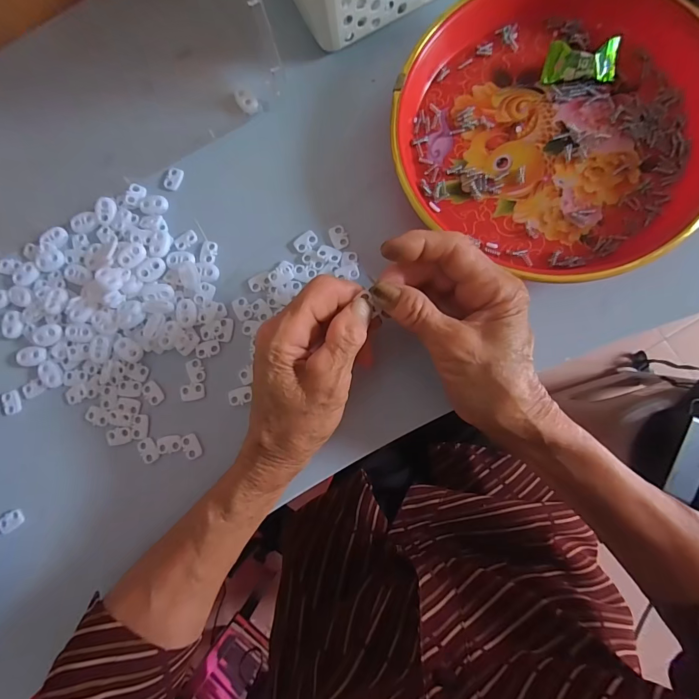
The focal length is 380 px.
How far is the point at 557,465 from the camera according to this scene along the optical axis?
0.734 ft

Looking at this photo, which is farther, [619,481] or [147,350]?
[147,350]

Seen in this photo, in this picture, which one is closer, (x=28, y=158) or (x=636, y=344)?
(x=28, y=158)

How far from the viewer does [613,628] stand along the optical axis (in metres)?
0.327

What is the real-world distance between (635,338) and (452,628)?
3.160ft

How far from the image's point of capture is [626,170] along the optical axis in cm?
27.1

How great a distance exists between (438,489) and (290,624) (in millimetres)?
184

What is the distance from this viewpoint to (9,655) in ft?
0.912

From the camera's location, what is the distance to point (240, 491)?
0.221 m

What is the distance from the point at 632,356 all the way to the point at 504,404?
37.71 inches

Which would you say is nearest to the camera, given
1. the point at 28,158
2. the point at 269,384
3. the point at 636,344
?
the point at 269,384

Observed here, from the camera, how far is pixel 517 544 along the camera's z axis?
35.7 cm

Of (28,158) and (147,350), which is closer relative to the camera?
(147,350)

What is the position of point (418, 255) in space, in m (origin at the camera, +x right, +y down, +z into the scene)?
(0.039, -0.053, 0.214)

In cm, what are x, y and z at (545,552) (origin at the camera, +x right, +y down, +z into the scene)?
(18.2, 18.8, 35.1)

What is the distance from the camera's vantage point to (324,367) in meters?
0.203

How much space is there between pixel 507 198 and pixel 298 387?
0.684 ft

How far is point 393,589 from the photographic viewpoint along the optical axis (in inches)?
12.35

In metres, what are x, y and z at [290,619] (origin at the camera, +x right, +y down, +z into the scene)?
(-0.054, 0.250, 0.350)

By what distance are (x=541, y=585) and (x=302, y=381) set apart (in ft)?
0.944

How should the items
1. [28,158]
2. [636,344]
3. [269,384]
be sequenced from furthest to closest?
[636,344] → [28,158] → [269,384]

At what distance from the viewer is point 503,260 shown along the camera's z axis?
10.77 inches

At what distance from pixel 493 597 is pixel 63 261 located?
1.393 ft
